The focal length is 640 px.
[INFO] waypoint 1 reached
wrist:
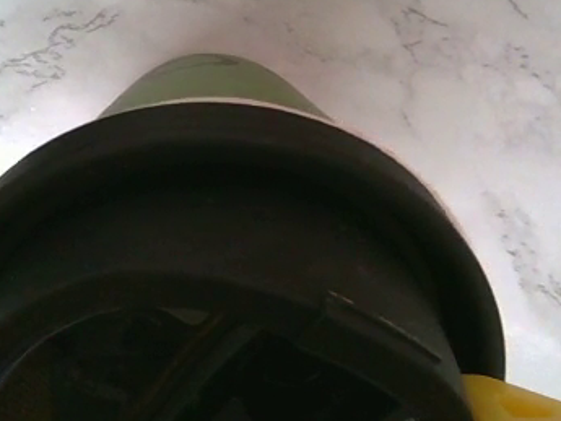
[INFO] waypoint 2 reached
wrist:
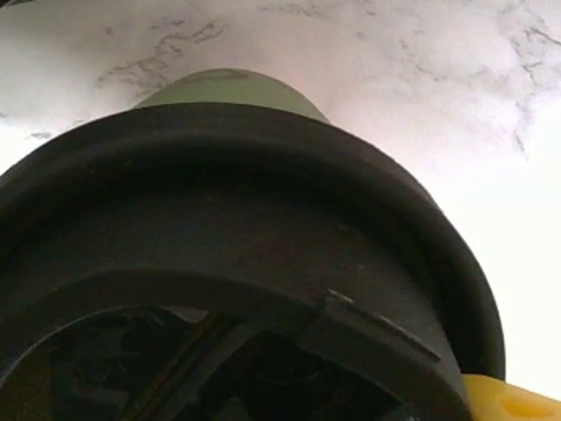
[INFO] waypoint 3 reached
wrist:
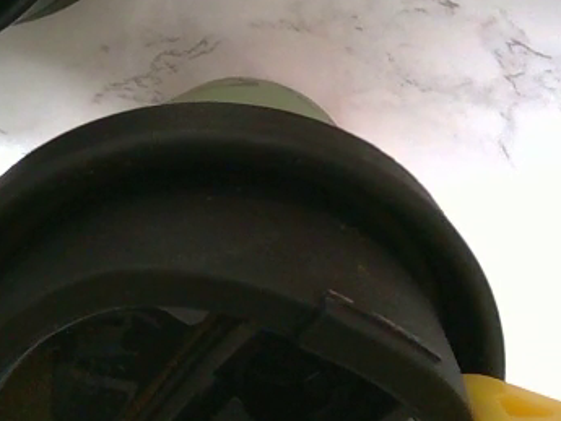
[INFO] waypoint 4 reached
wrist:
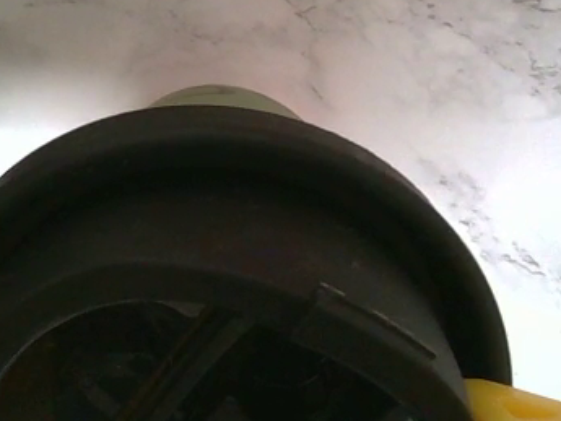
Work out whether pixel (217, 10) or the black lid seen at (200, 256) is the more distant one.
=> Pixel (217, 10)
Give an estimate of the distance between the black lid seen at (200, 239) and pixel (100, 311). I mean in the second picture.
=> 1.3 cm
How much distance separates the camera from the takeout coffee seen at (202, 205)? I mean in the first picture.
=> 7.6 cm
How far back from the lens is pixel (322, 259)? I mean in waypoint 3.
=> 7.3 cm
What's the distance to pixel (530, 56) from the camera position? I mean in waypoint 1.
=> 20.2 cm
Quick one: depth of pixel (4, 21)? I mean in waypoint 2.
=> 18.2 cm
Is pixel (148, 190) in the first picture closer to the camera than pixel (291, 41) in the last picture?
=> Yes
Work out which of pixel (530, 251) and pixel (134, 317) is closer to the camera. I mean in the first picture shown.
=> Pixel (134, 317)
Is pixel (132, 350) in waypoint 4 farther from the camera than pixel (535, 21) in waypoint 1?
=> No
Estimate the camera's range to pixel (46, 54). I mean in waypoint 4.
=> 18.0 cm
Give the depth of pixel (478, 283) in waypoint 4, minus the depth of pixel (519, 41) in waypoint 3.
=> -10.5 cm
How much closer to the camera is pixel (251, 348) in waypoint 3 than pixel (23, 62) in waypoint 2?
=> 11.3 cm
